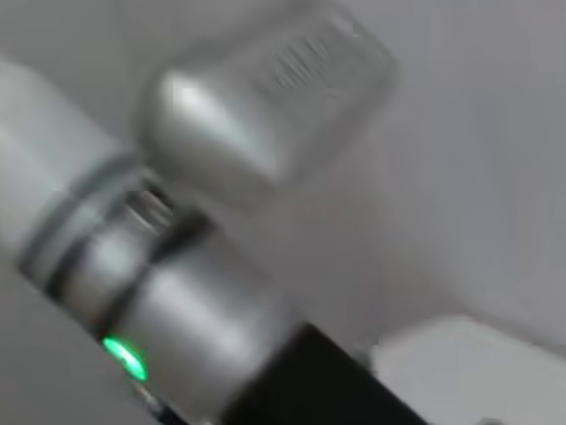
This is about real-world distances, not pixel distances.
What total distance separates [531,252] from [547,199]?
6.1 cm

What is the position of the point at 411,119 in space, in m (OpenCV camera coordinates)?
(0.111, -0.081, 0.848)

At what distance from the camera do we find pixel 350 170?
0.99 metres

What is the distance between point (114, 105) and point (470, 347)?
2.054 feet

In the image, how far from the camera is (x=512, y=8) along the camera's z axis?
677 mm

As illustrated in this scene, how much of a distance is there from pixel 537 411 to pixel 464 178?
0.19m

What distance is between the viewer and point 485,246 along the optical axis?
0.83m

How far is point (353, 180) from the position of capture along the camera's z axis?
3.246ft

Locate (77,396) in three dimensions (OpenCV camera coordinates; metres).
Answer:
(-0.304, 0.273, 1.444)

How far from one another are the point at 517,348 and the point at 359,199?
23.4 cm

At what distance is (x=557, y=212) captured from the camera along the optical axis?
726 mm

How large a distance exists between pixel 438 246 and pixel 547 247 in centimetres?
15.4

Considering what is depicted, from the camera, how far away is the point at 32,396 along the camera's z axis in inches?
57.14

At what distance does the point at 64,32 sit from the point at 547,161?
0.73 meters

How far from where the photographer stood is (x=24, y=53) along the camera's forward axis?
1.23 m

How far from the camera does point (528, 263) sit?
2.575 feet

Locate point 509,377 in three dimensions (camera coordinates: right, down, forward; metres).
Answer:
(0.179, 0.131, 0.795)

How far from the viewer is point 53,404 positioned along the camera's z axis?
1.45 meters
